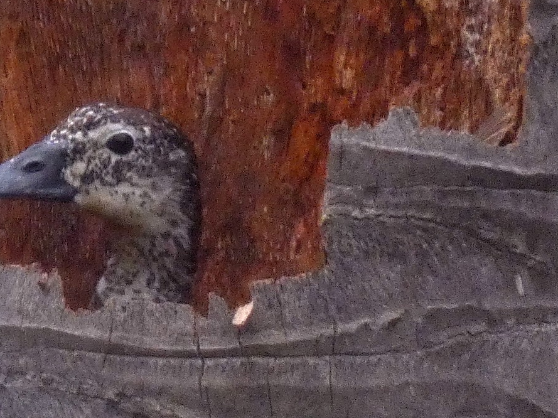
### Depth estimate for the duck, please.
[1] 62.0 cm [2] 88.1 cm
[2]

